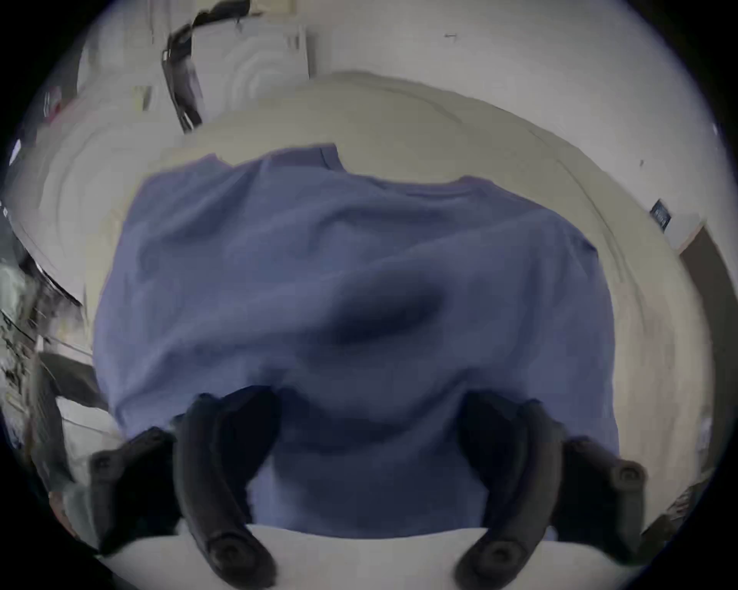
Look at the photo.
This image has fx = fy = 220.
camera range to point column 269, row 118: 8.7 in
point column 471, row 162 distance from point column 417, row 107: 6.2 in
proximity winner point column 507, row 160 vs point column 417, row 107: point column 507, row 160
